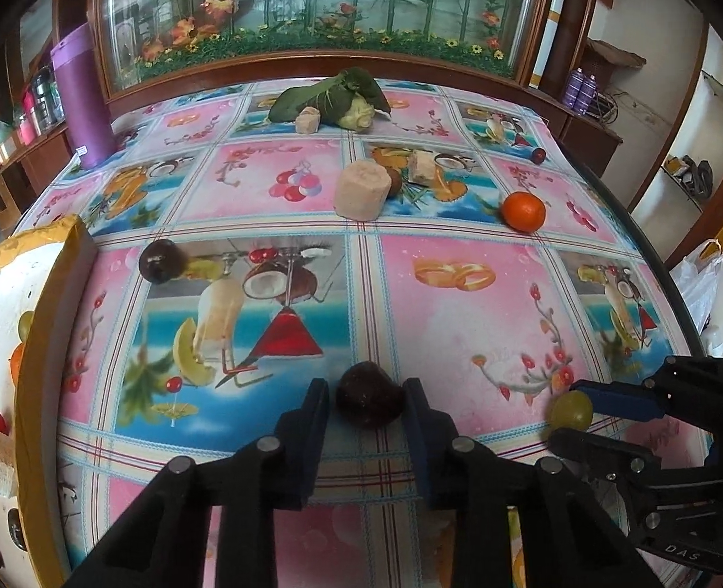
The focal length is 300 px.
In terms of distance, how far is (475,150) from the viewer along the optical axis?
0.965 feet

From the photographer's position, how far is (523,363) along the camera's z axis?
0.14 m

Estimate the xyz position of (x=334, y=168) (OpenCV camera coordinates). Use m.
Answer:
(-0.022, -0.105, 0.234)

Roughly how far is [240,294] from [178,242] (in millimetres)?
70

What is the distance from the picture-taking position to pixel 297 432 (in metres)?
0.08

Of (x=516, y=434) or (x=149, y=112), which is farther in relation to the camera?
(x=149, y=112)

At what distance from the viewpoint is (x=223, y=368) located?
0.13m

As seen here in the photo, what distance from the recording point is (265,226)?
0.18 meters

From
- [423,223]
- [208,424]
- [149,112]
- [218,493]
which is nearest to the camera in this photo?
[218,493]

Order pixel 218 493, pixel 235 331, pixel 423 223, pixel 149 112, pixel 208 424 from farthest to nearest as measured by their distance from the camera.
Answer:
pixel 149 112 → pixel 423 223 → pixel 235 331 → pixel 208 424 → pixel 218 493

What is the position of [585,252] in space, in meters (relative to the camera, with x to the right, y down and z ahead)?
(0.198, -0.039, 0.209)

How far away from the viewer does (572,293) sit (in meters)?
0.18

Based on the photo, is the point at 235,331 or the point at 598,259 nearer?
the point at 235,331

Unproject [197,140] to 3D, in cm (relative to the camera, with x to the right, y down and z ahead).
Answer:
(-18.6, -17.8, 27.2)

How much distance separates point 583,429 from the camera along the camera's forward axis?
0.10 metres

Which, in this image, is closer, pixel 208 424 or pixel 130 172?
pixel 208 424

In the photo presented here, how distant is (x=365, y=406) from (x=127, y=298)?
6.15 inches

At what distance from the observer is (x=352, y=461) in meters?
0.11

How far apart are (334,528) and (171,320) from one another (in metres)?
0.13

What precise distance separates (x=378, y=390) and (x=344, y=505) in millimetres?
50

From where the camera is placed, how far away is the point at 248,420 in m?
0.11

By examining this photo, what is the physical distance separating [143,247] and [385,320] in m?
0.17

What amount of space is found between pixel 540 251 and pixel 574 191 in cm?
17.8
